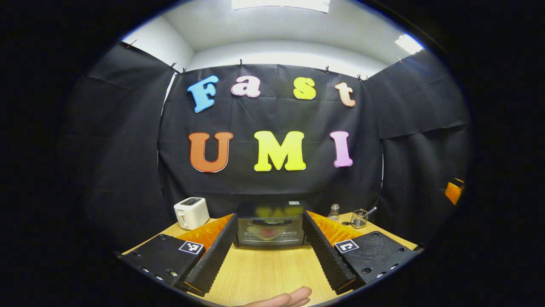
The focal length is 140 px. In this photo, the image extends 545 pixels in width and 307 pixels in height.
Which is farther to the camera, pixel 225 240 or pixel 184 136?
pixel 184 136

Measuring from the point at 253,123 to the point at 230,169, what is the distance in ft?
1.214

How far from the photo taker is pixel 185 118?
2.600 ft

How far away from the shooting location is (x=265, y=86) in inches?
34.56

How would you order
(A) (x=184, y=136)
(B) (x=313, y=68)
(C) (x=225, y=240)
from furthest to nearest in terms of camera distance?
1. (B) (x=313, y=68)
2. (A) (x=184, y=136)
3. (C) (x=225, y=240)

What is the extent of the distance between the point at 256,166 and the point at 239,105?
483mm

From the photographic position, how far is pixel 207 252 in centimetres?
6.1

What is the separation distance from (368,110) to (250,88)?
957 millimetres

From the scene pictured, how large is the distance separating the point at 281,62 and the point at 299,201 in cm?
126.7

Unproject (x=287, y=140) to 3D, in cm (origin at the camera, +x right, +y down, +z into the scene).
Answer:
(11.1, -11.5, 85.3)

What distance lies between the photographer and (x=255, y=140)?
0.843 m

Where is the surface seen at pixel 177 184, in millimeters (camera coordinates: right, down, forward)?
(-632, 219, 753)

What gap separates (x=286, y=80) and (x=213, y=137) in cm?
72.7

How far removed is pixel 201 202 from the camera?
0.621m

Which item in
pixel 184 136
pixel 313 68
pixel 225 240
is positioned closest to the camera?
pixel 225 240

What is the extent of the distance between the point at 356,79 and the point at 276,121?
0.913m

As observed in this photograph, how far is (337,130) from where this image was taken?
0.858 metres

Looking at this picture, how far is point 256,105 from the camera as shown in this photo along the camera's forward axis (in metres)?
0.867

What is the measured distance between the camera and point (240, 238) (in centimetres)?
42.1

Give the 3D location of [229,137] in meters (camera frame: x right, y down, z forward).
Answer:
(-0.255, -0.136, 0.825)

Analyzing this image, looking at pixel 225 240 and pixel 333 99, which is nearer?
pixel 225 240

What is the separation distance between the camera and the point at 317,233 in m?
0.091
